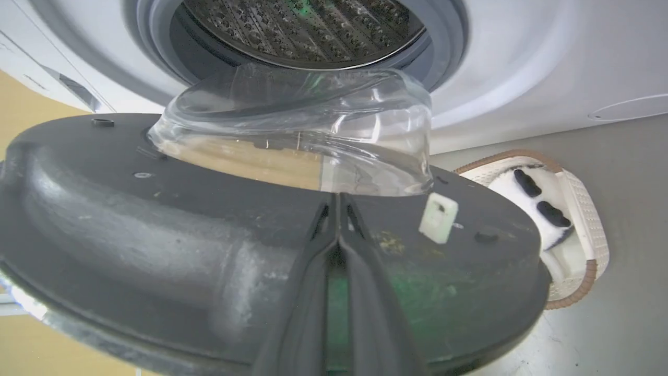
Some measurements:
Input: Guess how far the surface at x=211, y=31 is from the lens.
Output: About 349 mm.
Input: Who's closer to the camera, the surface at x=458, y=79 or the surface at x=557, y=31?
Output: The surface at x=557, y=31.
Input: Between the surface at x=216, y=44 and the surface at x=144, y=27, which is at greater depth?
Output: The surface at x=216, y=44.
